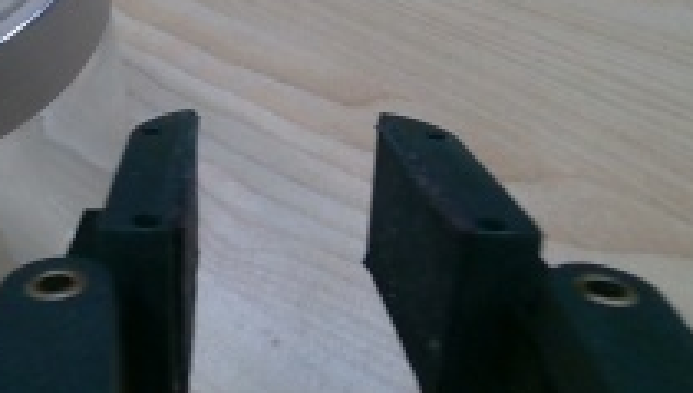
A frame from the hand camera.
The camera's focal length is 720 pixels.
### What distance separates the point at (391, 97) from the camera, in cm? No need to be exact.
In camera coordinates, the point at (391, 97) has a depth of 22 centimeters.

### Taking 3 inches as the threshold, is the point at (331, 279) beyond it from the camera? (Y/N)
Y

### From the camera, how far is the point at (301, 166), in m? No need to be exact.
In camera coordinates, the point at (301, 166) has a depth of 0.20 meters.

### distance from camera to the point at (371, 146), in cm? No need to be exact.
The camera is separated from the point at (371, 146) by 21 centimeters.

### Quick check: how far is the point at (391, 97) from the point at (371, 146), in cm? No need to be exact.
The point at (371, 146) lies at a distance from the point at (391, 97) of about 2 centimeters.

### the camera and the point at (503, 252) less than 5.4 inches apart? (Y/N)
Y

